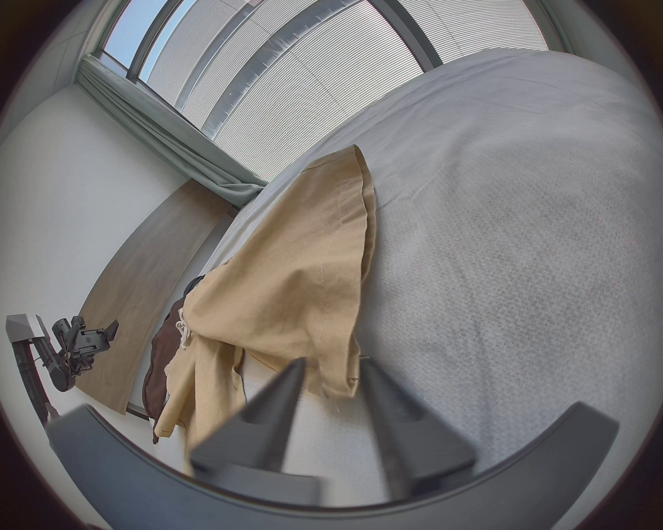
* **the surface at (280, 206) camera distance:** 7 inches
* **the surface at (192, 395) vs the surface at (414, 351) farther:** The surface at (192, 395)
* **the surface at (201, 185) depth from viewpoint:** 43 inches
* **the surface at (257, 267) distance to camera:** 6 inches
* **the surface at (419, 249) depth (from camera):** 3 inches
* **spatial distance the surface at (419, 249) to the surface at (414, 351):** 2 inches
